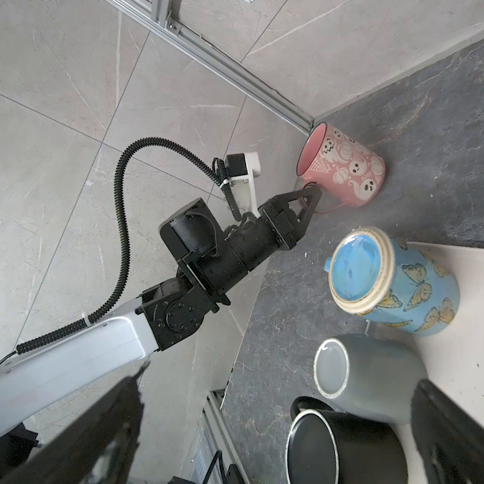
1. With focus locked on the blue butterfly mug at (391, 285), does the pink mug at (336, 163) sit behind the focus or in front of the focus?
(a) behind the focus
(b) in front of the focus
(a)
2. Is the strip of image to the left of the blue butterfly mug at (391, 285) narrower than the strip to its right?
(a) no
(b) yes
(a)
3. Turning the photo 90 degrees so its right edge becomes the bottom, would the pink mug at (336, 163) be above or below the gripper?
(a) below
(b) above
(a)
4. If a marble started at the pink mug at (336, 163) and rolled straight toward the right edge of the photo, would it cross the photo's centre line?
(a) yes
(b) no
(b)
